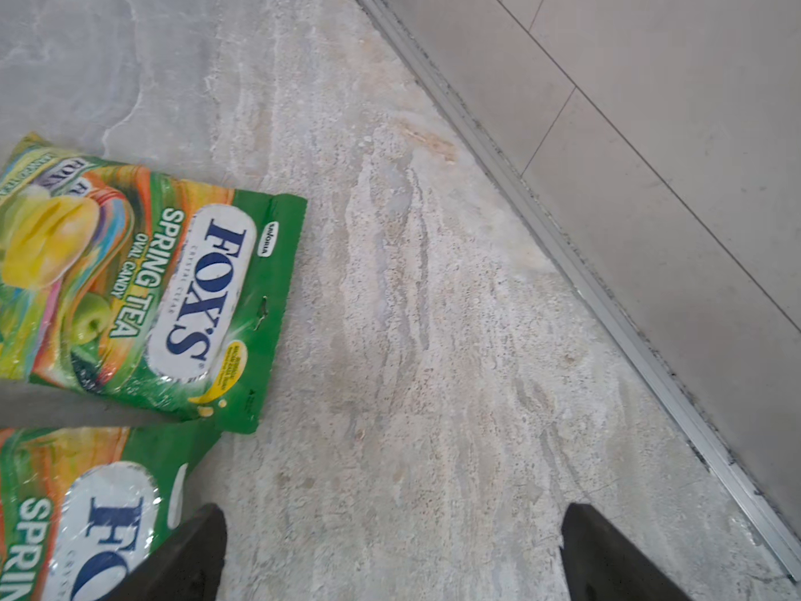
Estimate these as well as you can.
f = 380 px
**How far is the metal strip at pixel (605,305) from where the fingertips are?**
25.4 cm

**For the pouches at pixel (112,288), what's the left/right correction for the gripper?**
14.1 cm left

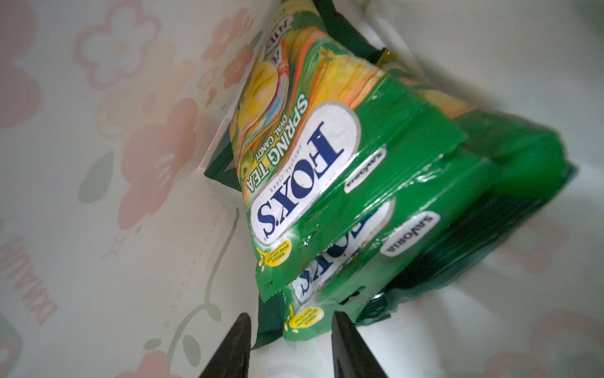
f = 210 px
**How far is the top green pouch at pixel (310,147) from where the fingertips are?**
8.0 cm

